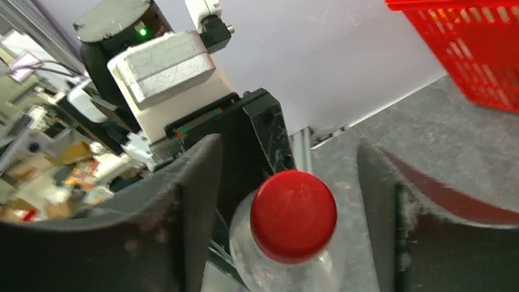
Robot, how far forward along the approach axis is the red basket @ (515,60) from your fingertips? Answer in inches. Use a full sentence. The forward distance from the fingertips along the approach axis to the red basket @ (515,60) is 8.9 inches.
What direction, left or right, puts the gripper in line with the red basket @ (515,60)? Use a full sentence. In this image, the red basket @ (515,60) sits on the gripper's right.
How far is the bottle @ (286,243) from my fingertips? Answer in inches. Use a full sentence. The distance from the fingertips to the bottle @ (286,243) is 1.6 inches.
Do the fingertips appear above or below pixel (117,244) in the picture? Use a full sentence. In the picture, the fingertips are above pixel (117,244).
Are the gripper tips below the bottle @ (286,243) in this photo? No.
